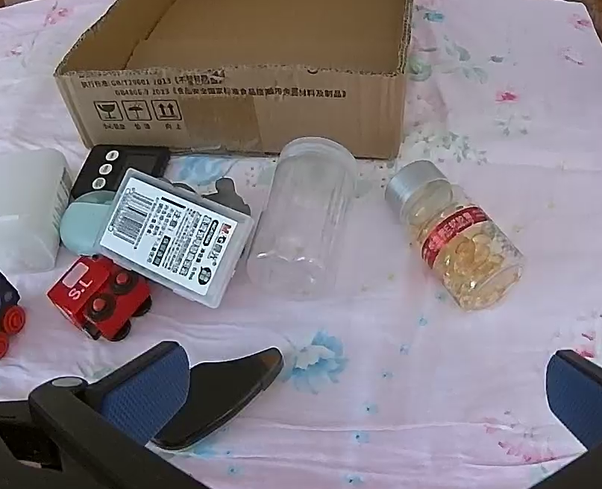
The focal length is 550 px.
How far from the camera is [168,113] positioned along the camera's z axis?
1.247 ft

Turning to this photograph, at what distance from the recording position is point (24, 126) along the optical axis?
1.472ft

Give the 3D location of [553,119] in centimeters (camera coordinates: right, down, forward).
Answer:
(20.2, -10.1, 40.7)

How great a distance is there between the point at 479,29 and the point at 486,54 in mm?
44

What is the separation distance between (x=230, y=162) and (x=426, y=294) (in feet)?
0.565

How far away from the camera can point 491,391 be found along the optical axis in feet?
0.932

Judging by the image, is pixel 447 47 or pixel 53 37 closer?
pixel 447 47

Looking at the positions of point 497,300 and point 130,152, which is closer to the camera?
point 497,300

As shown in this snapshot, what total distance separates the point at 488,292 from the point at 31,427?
26.7 centimetres

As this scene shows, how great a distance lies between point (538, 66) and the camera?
45.0cm

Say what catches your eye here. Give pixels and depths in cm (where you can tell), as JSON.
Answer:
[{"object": "labelled white case", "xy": [176, 237], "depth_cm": 31.0}, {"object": "red toy car", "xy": [99, 297], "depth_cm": 31.2}, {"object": "black oval lid", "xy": [221, 393], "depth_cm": 28.7}, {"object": "clear jar", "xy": [310, 218]}, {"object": "capsule bottle", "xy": [456, 237], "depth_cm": 29.9}]

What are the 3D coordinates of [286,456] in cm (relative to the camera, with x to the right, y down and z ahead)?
(-0.9, 11.0, 27.4)

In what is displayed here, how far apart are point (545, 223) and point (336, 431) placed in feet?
0.646

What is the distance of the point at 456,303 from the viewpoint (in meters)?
0.320

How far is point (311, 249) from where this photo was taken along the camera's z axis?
301mm

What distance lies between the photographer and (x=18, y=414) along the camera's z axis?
0.085 meters

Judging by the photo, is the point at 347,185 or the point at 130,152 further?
the point at 130,152

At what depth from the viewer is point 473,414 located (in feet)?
0.909
